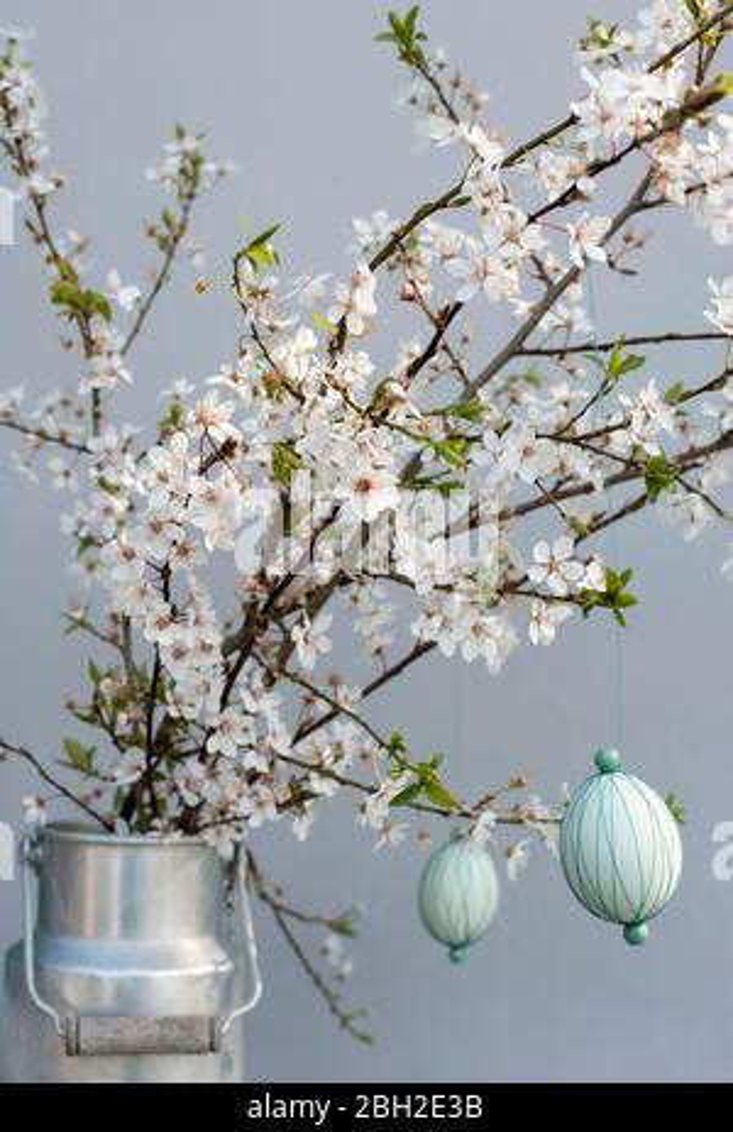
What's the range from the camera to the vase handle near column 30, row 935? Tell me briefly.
Estimated at 101.5 cm.
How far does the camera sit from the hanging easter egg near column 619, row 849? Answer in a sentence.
Its depth is about 96.4 cm.
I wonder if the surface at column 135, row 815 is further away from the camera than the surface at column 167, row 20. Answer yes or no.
No
